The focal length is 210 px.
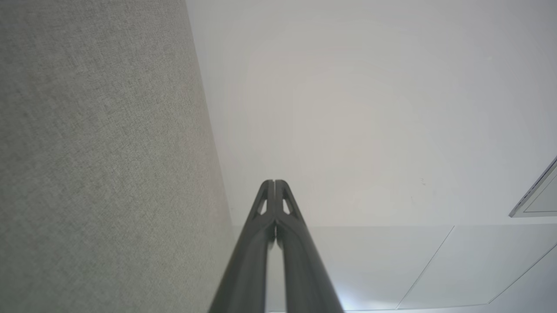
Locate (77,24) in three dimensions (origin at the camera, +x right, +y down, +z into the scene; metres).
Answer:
(-0.129, -0.085, 0.127)

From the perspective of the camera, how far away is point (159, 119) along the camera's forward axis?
22.3 centimetres

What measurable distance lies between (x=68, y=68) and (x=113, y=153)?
0.213ft

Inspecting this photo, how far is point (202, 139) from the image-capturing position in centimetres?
34.5

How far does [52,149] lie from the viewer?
11.9 cm

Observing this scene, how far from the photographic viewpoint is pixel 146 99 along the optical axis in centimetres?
19.9

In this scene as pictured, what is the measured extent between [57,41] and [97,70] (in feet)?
0.10

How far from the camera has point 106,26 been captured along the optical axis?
15.0 cm

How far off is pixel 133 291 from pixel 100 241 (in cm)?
6.8

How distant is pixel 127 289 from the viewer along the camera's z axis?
184 millimetres

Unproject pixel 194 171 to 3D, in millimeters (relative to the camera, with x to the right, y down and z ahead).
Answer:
(-123, 22, 311)

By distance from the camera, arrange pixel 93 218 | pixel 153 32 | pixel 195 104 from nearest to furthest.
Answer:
pixel 93 218
pixel 153 32
pixel 195 104

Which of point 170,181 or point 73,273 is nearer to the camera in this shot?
point 73,273

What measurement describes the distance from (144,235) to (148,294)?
0.208 ft

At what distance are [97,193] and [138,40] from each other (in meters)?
0.14

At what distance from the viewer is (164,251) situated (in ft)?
0.77

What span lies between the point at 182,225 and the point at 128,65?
0.19 m

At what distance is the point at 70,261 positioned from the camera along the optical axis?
13.4 cm

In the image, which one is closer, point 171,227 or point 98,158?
point 98,158

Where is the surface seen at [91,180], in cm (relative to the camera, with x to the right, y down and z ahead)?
(-13.1, 1.7, 14.6)

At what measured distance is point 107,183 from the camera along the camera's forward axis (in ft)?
0.52

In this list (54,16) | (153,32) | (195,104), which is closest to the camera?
(54,16)
